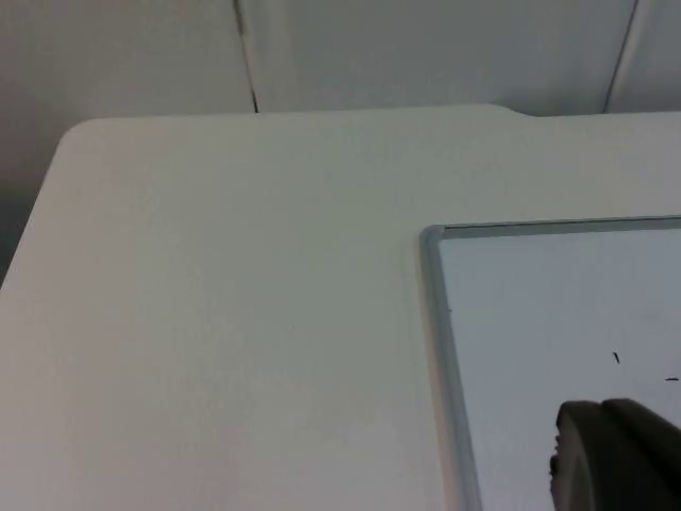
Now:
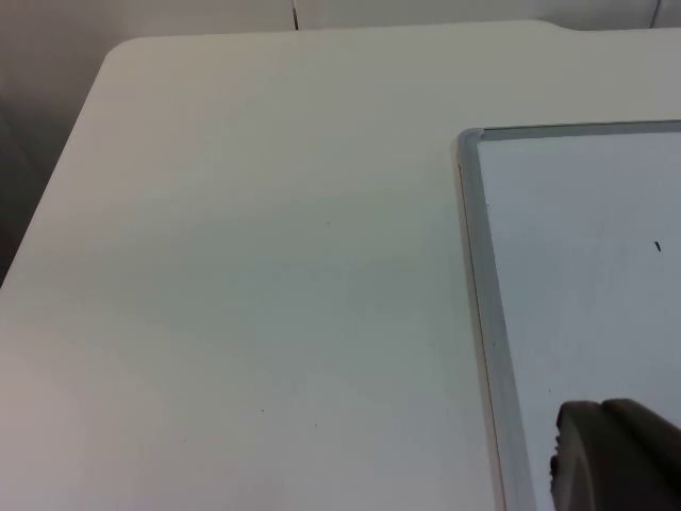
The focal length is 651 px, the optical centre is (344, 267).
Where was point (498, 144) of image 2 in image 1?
[459, 242]
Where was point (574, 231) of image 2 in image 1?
[534, 340]
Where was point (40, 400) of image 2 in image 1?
out of view
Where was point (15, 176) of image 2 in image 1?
out of view
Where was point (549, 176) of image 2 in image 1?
[509, 278]
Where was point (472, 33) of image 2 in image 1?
[432, 119]
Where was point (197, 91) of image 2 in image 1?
[156, 181]
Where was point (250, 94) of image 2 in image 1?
[211, 184]
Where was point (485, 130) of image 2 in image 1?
[446, 228]
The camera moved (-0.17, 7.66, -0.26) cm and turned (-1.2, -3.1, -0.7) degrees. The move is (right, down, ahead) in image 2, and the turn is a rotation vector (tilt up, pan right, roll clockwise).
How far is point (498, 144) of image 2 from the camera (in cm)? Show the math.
In image 1: (459, 242)
Lens distortion: small
Without the rotation = (459, 242) rotated by (1.2, 3.1, 0.7) degrees = (496, 230)
Parallax in y = 230 − 144 = 86 px
Pixels from centre = 230 − 267 = -37 px
Depth = (focal length × move down − pixels from centre × move ahead) / parallax = (651 × 7.66 − (-37) × (-0.26)) / 86 = (4986.66 − 9.62) / 86 = 4977.04 / 86 = 57.9 cm
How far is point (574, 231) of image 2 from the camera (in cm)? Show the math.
In image 1: (534, 340)
Lens distortion: small
Without the rotation = (534, 340) rotated by (1.2, 3.1, 0.7) degrees = (572, 330)
Parallax in y = 330 − 231 = 99 px
Pixels from centre = 330 − 267 = 63 px
Depth = (focal length × move down − pixels from centre × move ahead) / parallax = (651 × 7.66 − 63 × (-0.26)) / 99 = (4986.66 − (-16.38)) / 99 = 5003.04 / 99 = 50.5 cm
